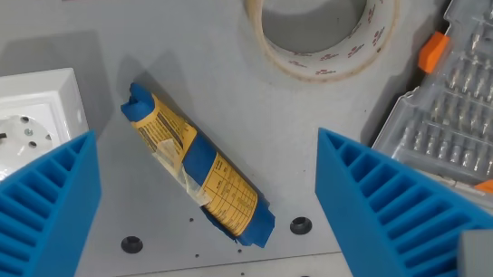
[request] Where, right or left, would the white wall socket be in a top-bottom flipped copy of the picture?
Options: left | right
[reply] left
[request] If the camera pans steadily, which direction, left or right, keeps the white wall socket in view the longest?
Options: left | right
[reply] left
